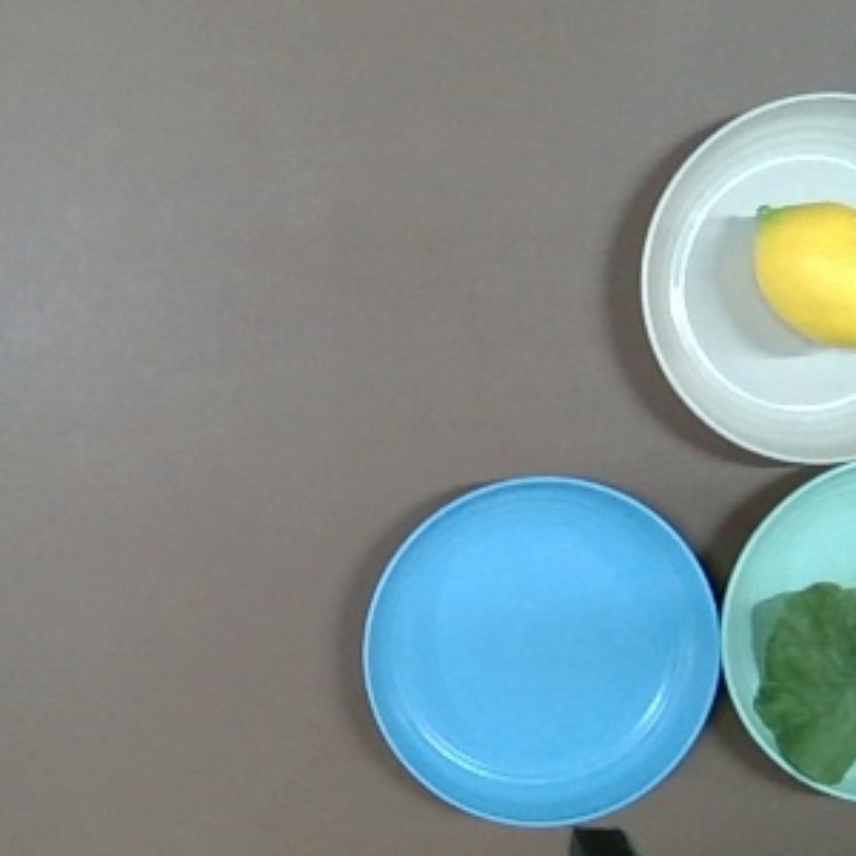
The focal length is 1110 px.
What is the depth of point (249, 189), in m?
0.619
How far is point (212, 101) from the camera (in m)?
0.616
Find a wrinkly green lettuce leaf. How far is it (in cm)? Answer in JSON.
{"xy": [840, 666], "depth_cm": 61.9}
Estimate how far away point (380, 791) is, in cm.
64.3
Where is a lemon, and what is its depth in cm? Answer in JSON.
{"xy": [834, 278], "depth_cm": 55.0}
